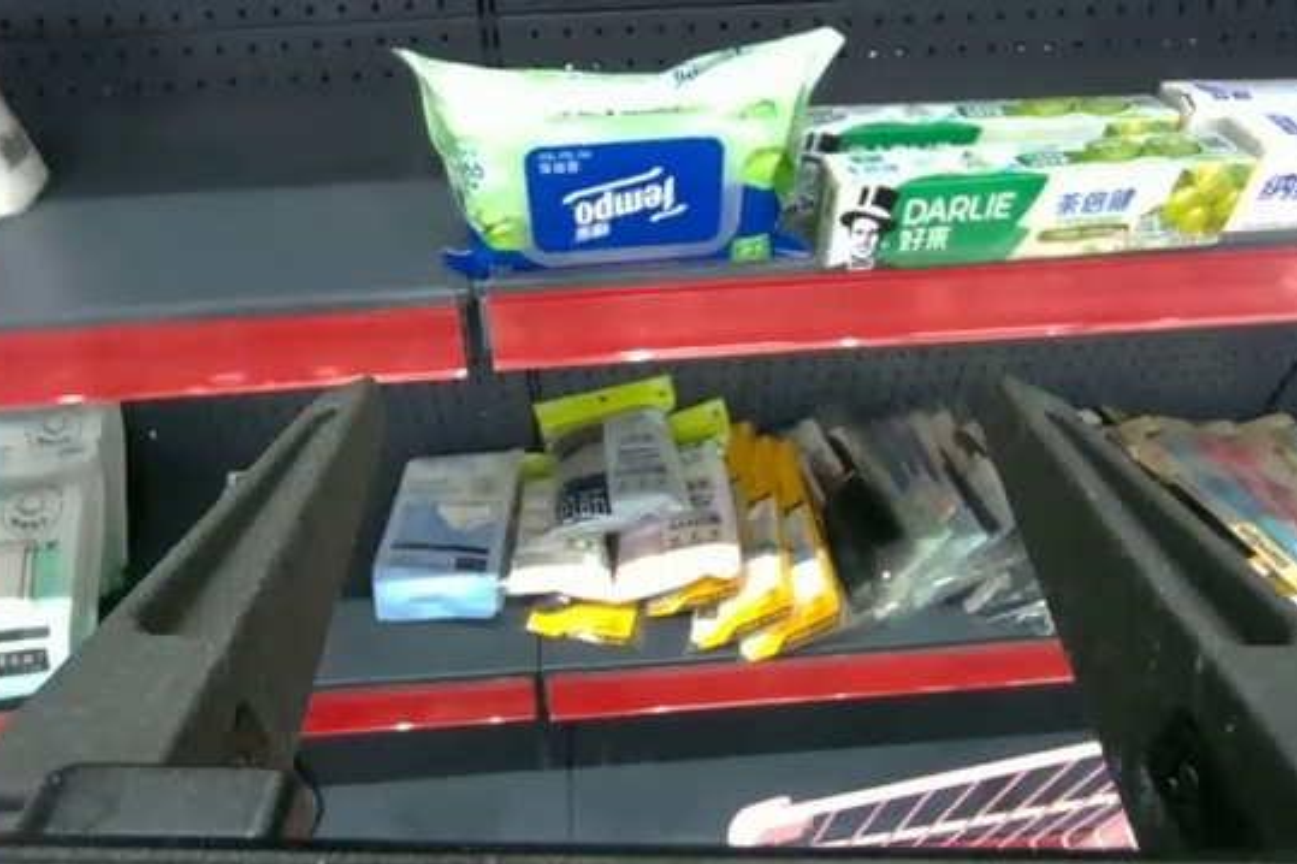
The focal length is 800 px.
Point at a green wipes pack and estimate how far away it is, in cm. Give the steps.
Position in the image: (612, 167)
Opposite edges: (447, 163), (800, 145)
Span in the image = sqrt((800 - 447)^2 + (163 - 145)^2) = 353 px
Actual span ≈ 16.8 cm
Distance from the camera = focal length * actual span / span in the image = 800 * 16.8 / 353 = 38.1 cm
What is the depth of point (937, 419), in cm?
90.5
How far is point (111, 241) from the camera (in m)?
0.473
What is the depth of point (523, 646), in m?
0.746
